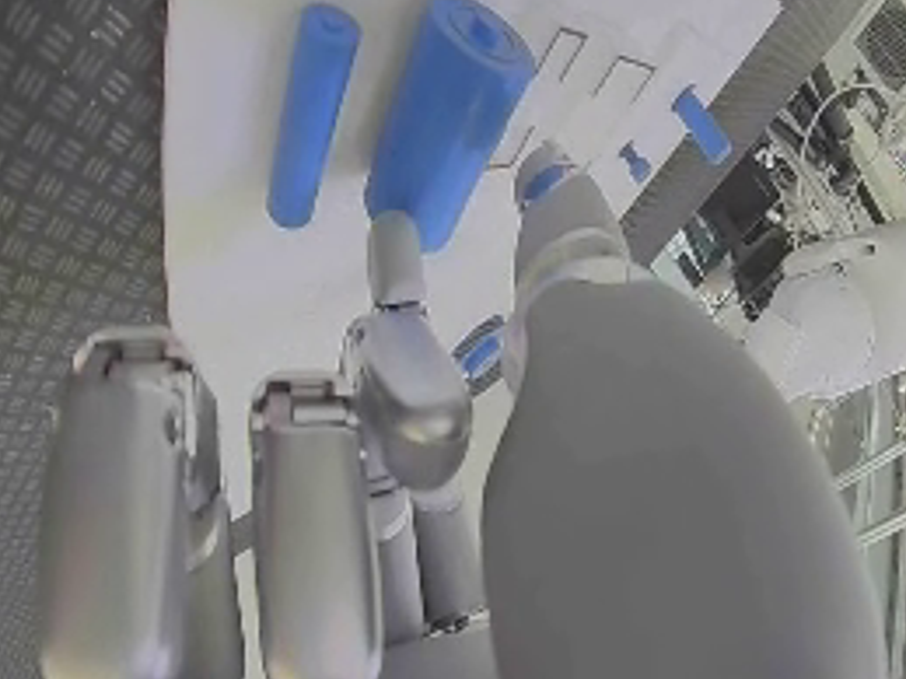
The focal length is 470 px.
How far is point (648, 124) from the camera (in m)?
0.298
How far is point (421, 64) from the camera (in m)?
0.120
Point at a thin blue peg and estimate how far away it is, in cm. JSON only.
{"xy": [309, 110], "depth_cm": 11.2}
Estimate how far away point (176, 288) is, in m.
0.141
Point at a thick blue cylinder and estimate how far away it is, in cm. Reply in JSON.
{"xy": [449, 110], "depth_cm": 12.1}
